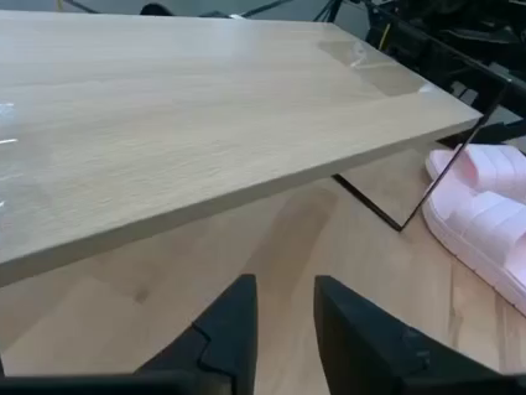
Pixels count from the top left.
**Question:** For the broad strap near (496, 223), what's the left/right correction for the gripper?
A: 241 millimeters right
B: 241 millimeters left
**Answer:** A

**Question:** how far forward along the gripper's axis is the broad strap near (496, 223) relative to the finger tips
A: 139 millimeters
B: 65 millimeters
C: 624 millimeters
D: 294 millimeters
**Answer:** D

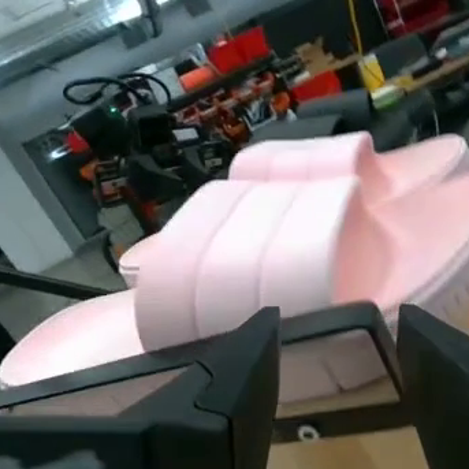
**Question:** For the outer pink slide near (287, 245), what's the left/right correction for the gripper in millimeters?
**Answer:** 13 millimeters left

**Question:** how far forward along the gripper's axis is the outer pink slide near (287, 245) relative to the finger tips
A: 96 millimeters
B: 207 millimeters
C: 44 millimeters
**Answer:** C

